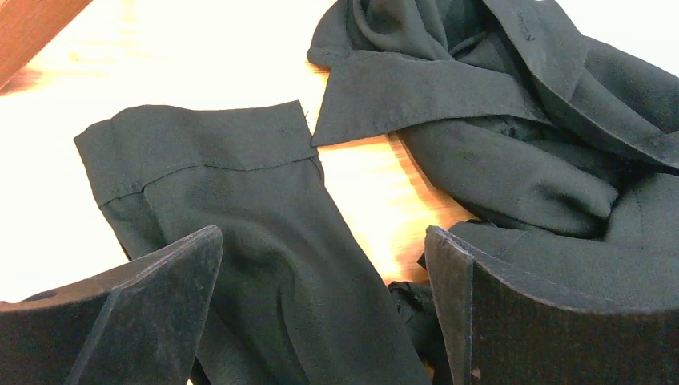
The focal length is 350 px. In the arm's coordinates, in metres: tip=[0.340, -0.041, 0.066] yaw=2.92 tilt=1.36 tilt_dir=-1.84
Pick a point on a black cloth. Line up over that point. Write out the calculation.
Black cloth: pixel (480, 144)
Spot straight below the gripper: (313, 251)
Gap right in the image ≈ 0.088 m
Gap up in the image ≈ 0.060 m
Image right, in the arm's axes = (cos(yaw), sin(yaw)) = (cos(2.92), sin(2.92)) = (-0.976, 0.220)
Image up, in the arm's axes = (-sin(yaw), cos(yaw)) = (-0.220, -0.976)
Move = gap right × image right + gap up × image up = 0.088 × (-0.976, 0.220) + 0.060 × (-0.220, -0.976) = (-0.099, -0.039) m
Goal = tip + move = (0.340, -0.041) + (-0.099, -0.039) = (0.241, -0.080) m
Distance to move = √((-0.099)² + (-0.039)²) = 0.106 m
Lined up to begin with (within 0.02 m)? 0.106 ≥ 0.02, so no
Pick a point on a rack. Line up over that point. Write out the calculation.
Rack: pixel (32, 28)
Spot straight below the gripper: (313, 251)
Gap right in the image ≈ -0.138 m
Gap up in the image ≈ 0.087 m
Image right, in the arm's axes = (cos(yaw), sin(yaw)) = (cos(2.92), sin(2.92)) = (-0.976, 0.220)
Image up, in the arm's axes = (-sin(yaw), cos(yaw)) = (-0.220, -0.976)
Move = gap right × image right + gap up × image up = -0.138 × (-0.976, 0.220) + 0.087 × (-0.220, -0.976) = (0.116, -0.115) m
Goal = tip + move = (0.340, -0.041) + (0.116, -0.115) = (0.456, -0.156) m
Distance to move = √(0.116² + (-0.115)²) = 0.163 m
Lined up to begin with (within 0.02 m)? 0.163 ≥ 0.02, so no
